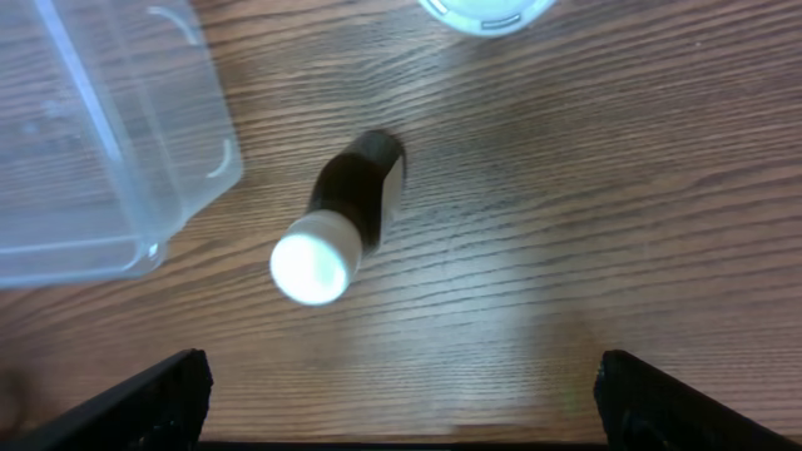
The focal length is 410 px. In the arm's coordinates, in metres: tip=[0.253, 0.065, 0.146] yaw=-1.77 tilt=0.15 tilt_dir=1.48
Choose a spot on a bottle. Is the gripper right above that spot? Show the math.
Bottle: at (327, 242)
Spot straight below the gripper: (440, 166)
Offset right in the image ≈ -0.032 m
Offset up in the image ≈ 0.006 m, after correcting for the viewing angle (in raw pixels, the point is below the landing spot)
Image right, in the arm's axes = (cos(yaw), sin(yaw)) = (cos(-1.77), sin(-1.77)) = (-0.198, -0.980)
Image up, in the arm's axes = (-sin(yaw), cos(yaw)) = (0.980, -0.198)
Move = offset right * image right + offset up * image up = -0.032 * (-0.198, -0.980) + 0.006 * (0.980, -0.198) = (0.012, 0.030) m
Goal = tip + move = (0.253, 0.065) + (0.012, 0.030) = (0.265, 0.095) m
Length of the move = sqrt(0.012^2 + 0.030^2) = 0.032 m
Lined up (within 0.02 m)? 0.032 >= 0.02, so no
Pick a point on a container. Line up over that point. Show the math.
Container: at (77, 193)
Spot straight below the gripper: (440, 166)
Offset right in the image ≈ -0.262 m
Offset up in the image ≈ -0.035 m
Image right, in the arm's axes = (cos(yaw), sin(yaw)) = (cos(-1.77), sin(-1.77)) = (-0.198, -0.980)
Image up, in the arm's axes = (-sin(yaw), cos(yaw)) = (0.980, -0.198)
Move = offset right * image right + offset up * image up = -0.262 * (-0.198, -0.980) + (-0.035) * (0.980, -0.198) = (0.018, 0.264) m
Goal = tip + move = (0.253, 0.065) + (0.018, 0.264) = (0.271, 0.329) m
Length of the move = sqrt(0.018^2 + 0.264^2) = 0.265 m
Already lined up (within 0.02 m)? 0.265 >= 0.02, so no
